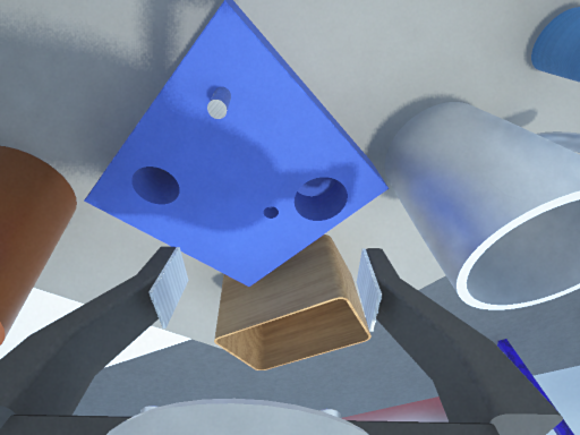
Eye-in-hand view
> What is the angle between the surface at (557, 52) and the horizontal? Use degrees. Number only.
89
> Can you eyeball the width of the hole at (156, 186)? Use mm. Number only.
25
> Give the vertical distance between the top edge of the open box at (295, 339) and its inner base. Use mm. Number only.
61
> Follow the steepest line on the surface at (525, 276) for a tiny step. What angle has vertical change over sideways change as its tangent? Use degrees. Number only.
90
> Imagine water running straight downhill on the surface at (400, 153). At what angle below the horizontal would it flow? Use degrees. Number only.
87
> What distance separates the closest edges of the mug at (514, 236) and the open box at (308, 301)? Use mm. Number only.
63
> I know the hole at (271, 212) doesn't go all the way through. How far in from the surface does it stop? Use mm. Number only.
11
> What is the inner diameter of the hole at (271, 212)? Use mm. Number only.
10
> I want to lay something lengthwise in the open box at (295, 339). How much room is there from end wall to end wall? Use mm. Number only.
106
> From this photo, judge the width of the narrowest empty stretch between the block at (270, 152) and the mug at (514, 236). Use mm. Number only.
8
